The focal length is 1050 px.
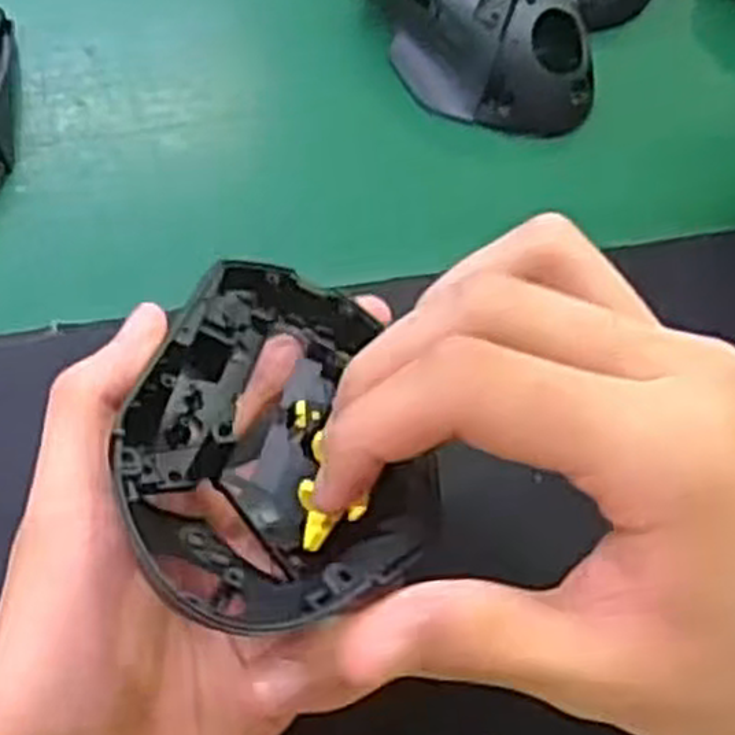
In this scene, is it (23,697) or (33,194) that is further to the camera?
(33,194)

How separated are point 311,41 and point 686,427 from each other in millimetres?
297

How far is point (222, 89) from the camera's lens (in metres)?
0.435

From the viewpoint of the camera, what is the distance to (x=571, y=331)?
23.2 cm

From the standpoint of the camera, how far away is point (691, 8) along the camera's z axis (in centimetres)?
51.1

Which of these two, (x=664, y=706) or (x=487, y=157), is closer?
(x=664, y=706)

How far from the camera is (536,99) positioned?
44.0 centimetres

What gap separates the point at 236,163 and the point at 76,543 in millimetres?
224

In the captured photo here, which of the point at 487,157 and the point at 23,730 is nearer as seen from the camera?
the point at 23,730

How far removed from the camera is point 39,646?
0.219 meters

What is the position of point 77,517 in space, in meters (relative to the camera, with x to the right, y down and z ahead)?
(-0.066, 0.034, 0.229)

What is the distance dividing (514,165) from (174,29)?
0.155m

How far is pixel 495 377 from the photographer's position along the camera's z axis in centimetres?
21.8

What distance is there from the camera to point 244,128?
1.393 feet

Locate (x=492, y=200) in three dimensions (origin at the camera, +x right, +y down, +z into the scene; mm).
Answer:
(47, -65, 436)

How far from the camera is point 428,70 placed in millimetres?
448

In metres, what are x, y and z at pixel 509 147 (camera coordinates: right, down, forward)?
(0.055, -0.088, 0.447)

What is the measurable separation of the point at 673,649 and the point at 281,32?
327mm

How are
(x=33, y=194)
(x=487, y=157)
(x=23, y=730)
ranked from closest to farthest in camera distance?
(x=23, y=730), (x=33, y=194), (x=487, y=157)

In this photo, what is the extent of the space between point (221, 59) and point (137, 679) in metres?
0.292

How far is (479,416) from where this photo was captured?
21.8 cm

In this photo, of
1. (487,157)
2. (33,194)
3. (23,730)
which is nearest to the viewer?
(23,730)

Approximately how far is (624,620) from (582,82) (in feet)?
0.903
